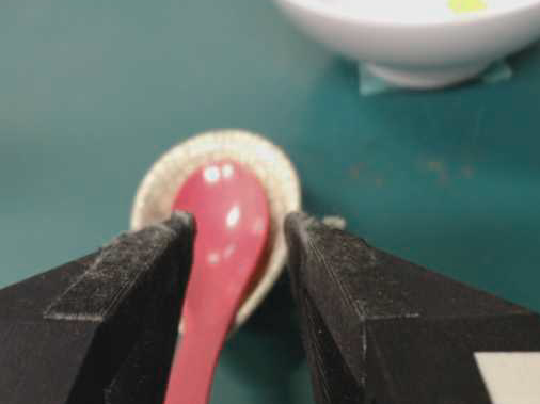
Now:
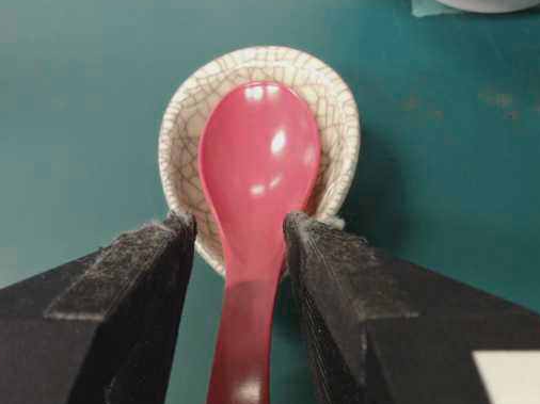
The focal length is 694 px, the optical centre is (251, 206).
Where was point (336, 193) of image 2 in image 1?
[279, 257]
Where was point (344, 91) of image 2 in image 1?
[288, 167]
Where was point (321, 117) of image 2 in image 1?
[270, 191]
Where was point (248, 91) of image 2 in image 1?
[208, 170]
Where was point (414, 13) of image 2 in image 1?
[362, 92]
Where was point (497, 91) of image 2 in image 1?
[432, 158]
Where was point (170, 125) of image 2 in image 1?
[141, 203]
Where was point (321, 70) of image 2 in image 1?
[270, 150]
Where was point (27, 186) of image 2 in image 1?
[26, 259]
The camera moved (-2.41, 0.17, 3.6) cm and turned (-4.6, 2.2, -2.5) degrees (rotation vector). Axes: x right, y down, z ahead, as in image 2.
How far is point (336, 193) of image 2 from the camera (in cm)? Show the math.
In image 1: (279, 257)
Lens distortion: small
With the camera's turn undone = (279, 257) rotated by (4.6, -2.2, 2.5) degrees = (251, 202)
Parallax in x = 251 − 336 = -85 px
Pixels from centre = 251 − 251 = 0 px
Depth = (focal length × move right − pixels from centre × move ahead) / parallax = (694 × (-2.41) − 0 × 3.6) / (-85) = (-1672.54 − 0) / (-85) = -1672.54 / (-85) = 19.7 cm
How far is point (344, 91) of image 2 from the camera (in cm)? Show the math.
In image 1: (288, 167)
Lens distortion: small
With the camera's turn undone = (288, 167) rotated by (4.6, -2.2, 2.5) degrees = (264, 112)
Parallax in x = 264 − 344 = -80 px
Pixels from centre = 264 − 251 = 13 px
Depth = (focal length × move right − pixels from centre × move ahead) / parallax = (694 × (-2.41) − 13 × 3.6) / (-80) = (-1672.54 − 46.8) / (-80) = -1719.34 / (-80) = 21.5 cm
